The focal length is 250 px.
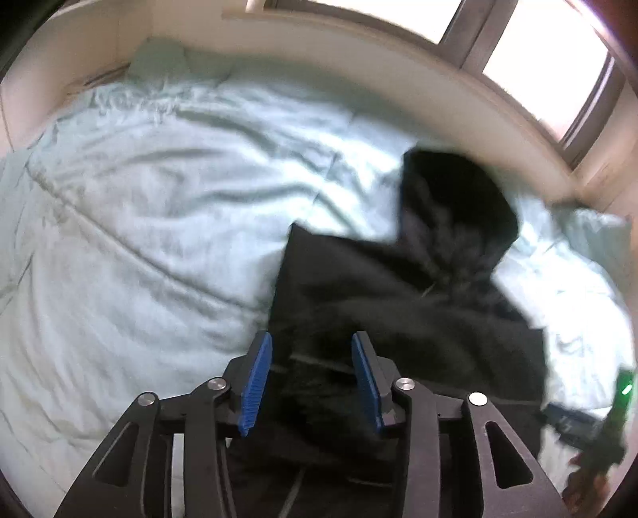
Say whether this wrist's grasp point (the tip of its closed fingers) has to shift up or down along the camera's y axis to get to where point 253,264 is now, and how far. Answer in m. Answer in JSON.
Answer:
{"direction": "up", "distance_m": 0.041}

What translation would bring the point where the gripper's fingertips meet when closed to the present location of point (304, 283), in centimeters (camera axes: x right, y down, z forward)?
(-0.8, -2.3, 9.8)

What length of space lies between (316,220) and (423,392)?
261 millimetres

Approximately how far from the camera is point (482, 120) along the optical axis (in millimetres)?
462

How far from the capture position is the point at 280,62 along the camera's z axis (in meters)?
0.48

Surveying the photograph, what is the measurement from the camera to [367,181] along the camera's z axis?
1.207 feet

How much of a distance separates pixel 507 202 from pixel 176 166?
0.54 metres

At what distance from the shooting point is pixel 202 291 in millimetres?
233

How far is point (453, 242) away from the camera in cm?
31.2

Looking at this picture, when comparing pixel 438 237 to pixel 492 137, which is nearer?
pixel 438 237

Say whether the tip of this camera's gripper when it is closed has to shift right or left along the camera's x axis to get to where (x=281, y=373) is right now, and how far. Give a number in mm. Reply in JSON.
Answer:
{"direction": "left", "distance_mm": 26}

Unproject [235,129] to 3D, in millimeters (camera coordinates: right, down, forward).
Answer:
(-130, -232, 343)

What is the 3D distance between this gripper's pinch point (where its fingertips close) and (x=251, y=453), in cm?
12.4

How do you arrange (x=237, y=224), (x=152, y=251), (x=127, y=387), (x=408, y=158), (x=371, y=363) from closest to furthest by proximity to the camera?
(x=371, y=363) → (x=127, y=387) → (x=152, y=251) → (x=237, y=224) → (x=408, y=158)

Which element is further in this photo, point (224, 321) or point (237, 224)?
point (237, 224)

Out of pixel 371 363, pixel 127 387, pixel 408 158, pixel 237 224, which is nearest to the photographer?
pixel 371 363

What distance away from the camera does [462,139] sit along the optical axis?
20.78 inches

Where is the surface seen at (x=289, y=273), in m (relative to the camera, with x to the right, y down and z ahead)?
(-0.023, 0.003, 0.233)

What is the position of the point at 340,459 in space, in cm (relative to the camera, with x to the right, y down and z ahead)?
(2.1, 15.2, 15.3)

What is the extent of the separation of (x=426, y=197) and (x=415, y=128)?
29.2 centimetres

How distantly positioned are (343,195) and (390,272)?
13.8 cm

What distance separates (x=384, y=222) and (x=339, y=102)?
1.107ft

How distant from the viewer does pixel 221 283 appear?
0.24 metres

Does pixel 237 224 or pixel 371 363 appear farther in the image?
pixel 237 224

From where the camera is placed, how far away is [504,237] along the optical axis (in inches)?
12.45

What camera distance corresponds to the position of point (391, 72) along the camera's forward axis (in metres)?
0.46

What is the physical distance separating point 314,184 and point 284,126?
0.14 meters
